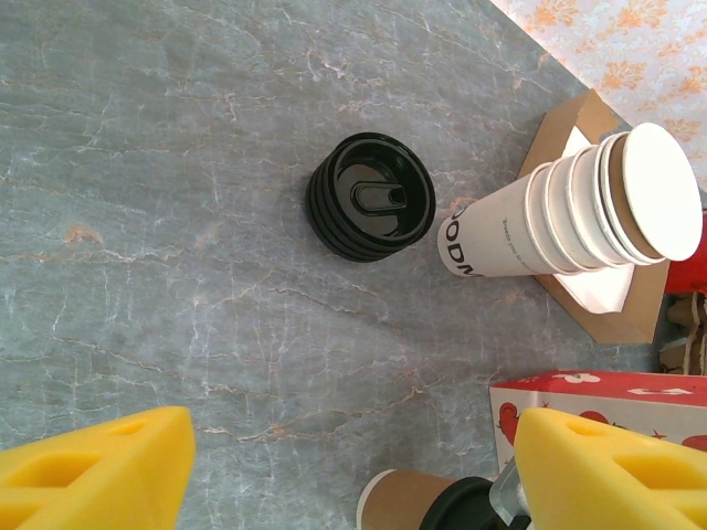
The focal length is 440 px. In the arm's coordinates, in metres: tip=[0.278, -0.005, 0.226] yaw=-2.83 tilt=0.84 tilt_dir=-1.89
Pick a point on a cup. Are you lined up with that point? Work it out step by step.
Cup: at (484, 240)
Where the gripper would land if lowered vertically: (172, 378)
Gap right in the image ≈ 0.219 m
Gap up in the image ≈ 0.102 m
Image right, in the arm's axes = (cos(yaw), sin(yaw)) = (cos(-2.83), sin(-2.83)) = (-0.952, -0.307)
Image up, in the arm's axes = (-sin(yaw), cos(yaw)) = (0.307, -0.952)
Move = gap right × image right + gap up × image up = 0.219 × (-0.952, -0.307) + 0.102 × (0.307, -0.952) = (-0.177, -0.164) m
Target = tip + move = (0.278, -0.005) + (-0.177, -0.164) = (0.101, -0.169) m
Length of the move = √((-0.177)² + (-0.164)²) = 0.241 m
Lined up (within 0.02 m)? 0.241 ≥ 0.02, so no
